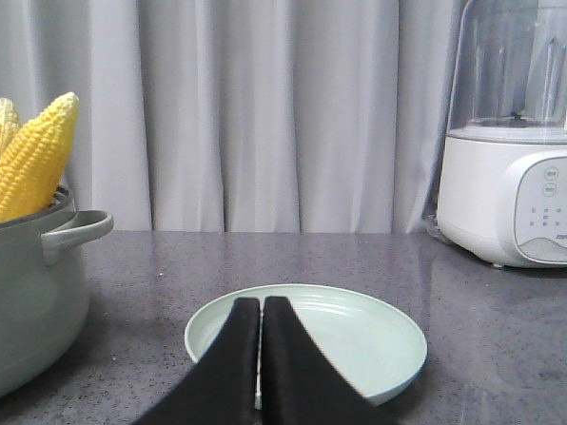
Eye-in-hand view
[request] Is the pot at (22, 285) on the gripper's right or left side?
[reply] Left.
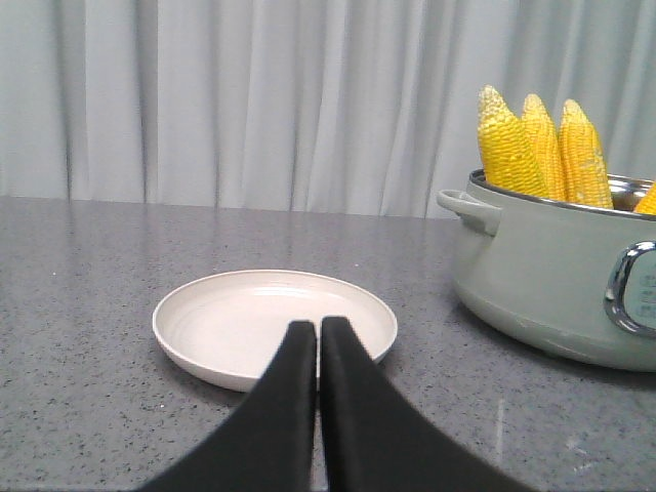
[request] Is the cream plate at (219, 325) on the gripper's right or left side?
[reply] Left.
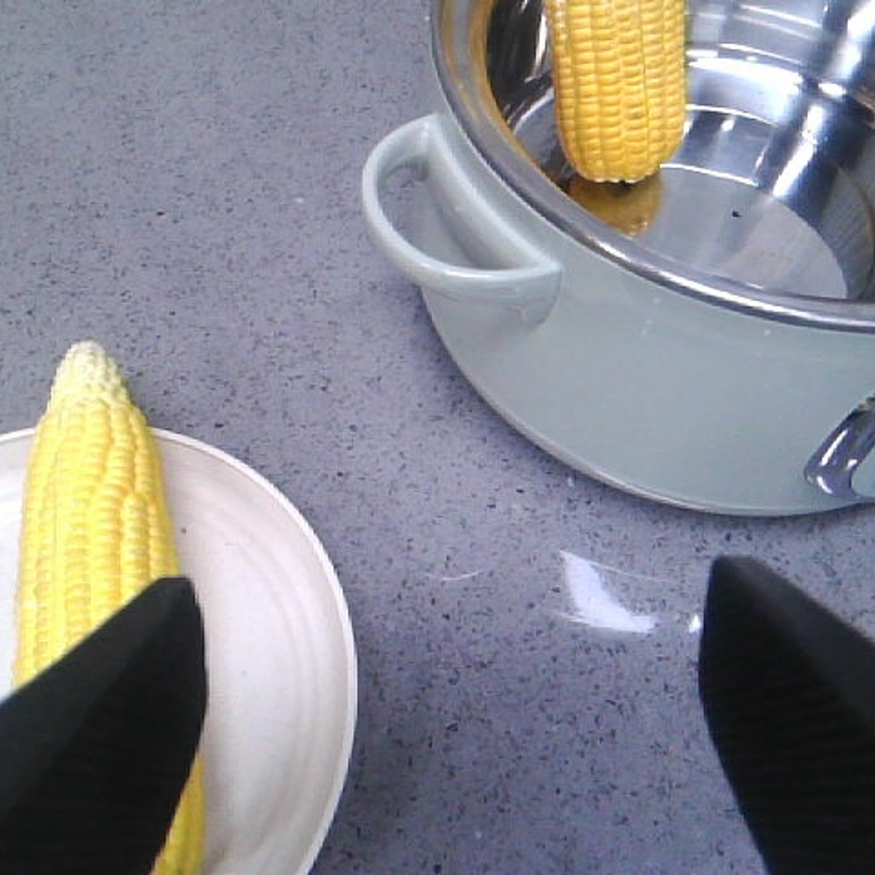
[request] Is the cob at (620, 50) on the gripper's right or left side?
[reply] Right.
